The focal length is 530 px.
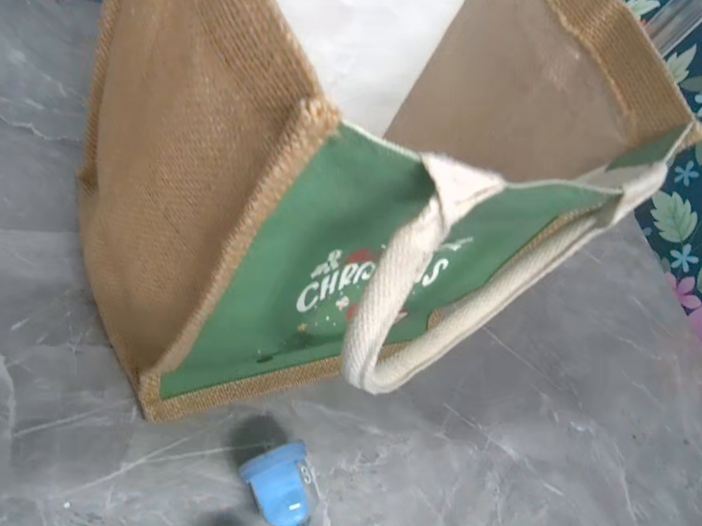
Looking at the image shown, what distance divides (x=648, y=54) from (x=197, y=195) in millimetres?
249

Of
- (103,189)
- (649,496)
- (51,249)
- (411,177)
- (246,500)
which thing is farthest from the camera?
(649,496)

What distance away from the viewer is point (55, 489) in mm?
270

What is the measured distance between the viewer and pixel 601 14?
12.81 inches

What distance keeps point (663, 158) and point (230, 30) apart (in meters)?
0.205

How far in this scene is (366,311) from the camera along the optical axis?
0.660 feet

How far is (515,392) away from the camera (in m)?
0.475

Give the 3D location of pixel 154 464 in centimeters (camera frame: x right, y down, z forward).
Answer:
(-12.0, 11.5, 30.2)

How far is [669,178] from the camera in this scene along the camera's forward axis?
770 millimetres

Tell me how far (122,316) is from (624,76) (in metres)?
0.308

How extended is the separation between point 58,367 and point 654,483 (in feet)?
1.711

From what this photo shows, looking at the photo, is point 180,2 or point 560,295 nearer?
point 180,2

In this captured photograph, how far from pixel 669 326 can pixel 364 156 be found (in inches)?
24.48

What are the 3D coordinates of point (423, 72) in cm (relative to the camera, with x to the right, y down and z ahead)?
(5.2, -13.3, 42.8)

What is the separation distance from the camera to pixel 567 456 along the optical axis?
18.42 inches

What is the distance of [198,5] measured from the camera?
18.3cm

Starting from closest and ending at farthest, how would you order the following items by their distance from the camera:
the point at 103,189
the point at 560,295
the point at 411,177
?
1. the point at 411,177
2. the point at 103,189
3. the point at 560,295

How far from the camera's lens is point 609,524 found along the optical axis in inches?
17.73

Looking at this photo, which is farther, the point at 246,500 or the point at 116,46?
the point at 246,500

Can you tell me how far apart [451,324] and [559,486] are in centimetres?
23.8

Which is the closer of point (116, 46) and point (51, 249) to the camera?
point (116, 46)

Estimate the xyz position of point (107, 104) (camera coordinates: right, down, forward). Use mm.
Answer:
(-119, -70, 259)

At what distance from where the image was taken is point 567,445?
0.474 m
